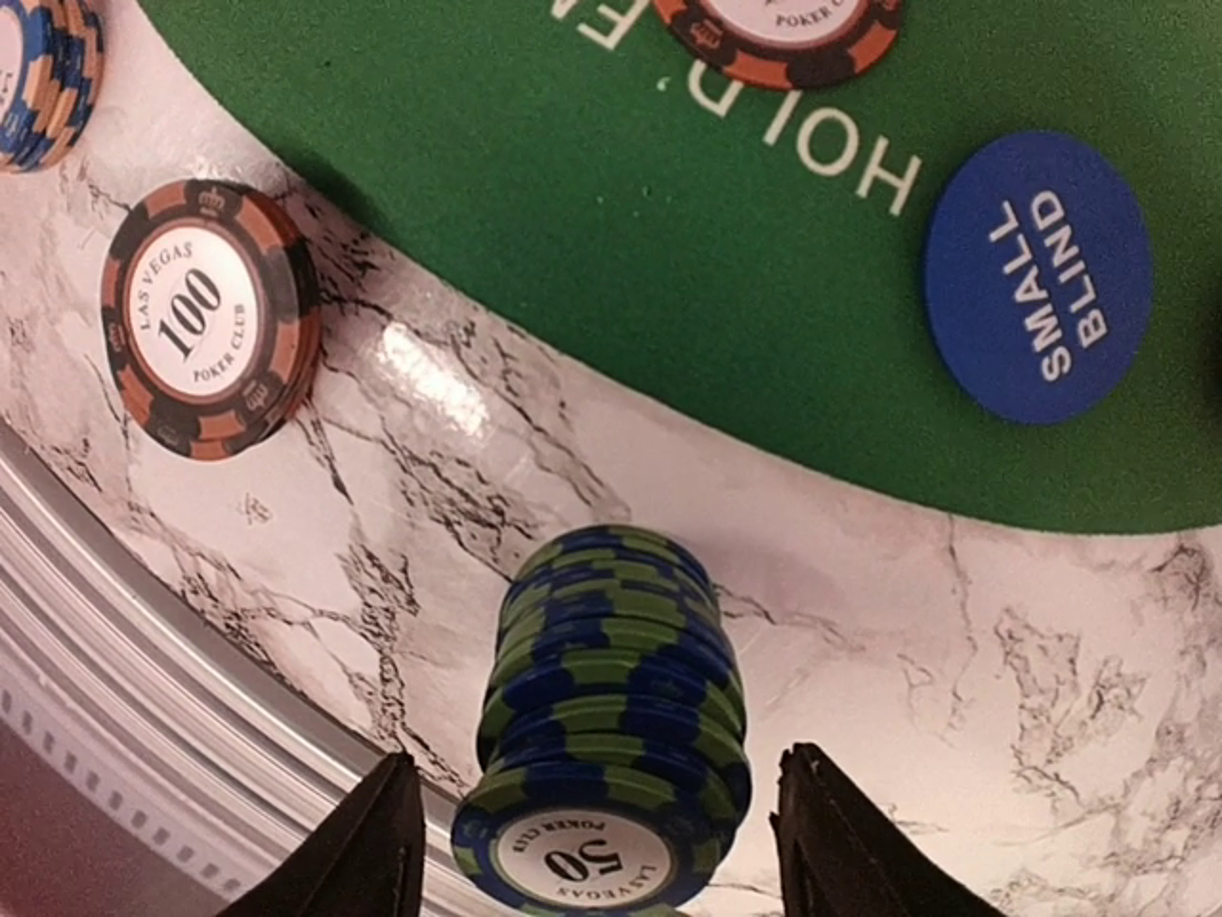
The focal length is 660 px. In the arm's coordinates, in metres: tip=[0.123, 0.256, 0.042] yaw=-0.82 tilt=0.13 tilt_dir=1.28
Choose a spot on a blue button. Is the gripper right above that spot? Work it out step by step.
Blue button: at (1037, 277)
Where the gripper would land: (602, 788)
Gap right in the picture ≈ 0.069 m
Gap up in the picture ≈ 0.077 m
Picture right, in the arm's axes = (cos(yaw), sin(yaw)) = (cos(-0.82), sin(-0.82)) = (0.682, -0.731)
Picture up, in the arm's axes = (-sin(yaw), cos(yaw)) = (0.731, 0.682)
Move = gap right × picture right + gap up × picture up = 0.069 × (0.682, -0.731) + 0.077 × (0.731, 0.682) = (0.103, 0.002) m
Goal = tip + move = (0.123, 0.256) + (0.103, 0.002) = (0.226, 0.258) m
Length of the move = √(0.103² + 0.002²) = 0.103 m
Lined up (within 0.02 m)? 0.103 ≥ 0.02, so no
